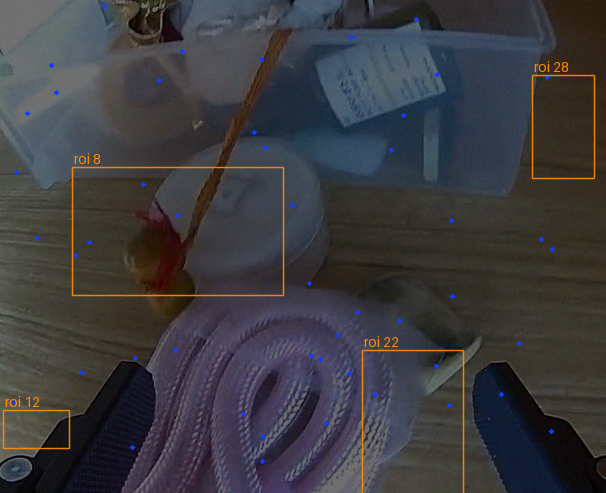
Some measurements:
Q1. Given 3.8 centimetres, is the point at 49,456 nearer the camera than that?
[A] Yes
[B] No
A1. [B]

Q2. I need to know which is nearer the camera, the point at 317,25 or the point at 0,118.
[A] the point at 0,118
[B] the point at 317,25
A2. [B]

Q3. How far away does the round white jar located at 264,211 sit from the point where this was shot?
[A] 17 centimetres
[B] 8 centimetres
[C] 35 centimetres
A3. [A]

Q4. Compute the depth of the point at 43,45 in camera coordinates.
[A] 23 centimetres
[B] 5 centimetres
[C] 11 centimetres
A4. [A]

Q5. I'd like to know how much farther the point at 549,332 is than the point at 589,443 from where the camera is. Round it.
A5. 3 centimetres

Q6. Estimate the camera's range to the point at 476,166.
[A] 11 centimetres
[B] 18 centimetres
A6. [B]

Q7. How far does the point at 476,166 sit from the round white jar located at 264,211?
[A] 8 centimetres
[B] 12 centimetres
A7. [A]

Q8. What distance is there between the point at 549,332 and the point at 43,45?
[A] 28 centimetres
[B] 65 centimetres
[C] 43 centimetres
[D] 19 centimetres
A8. [A]

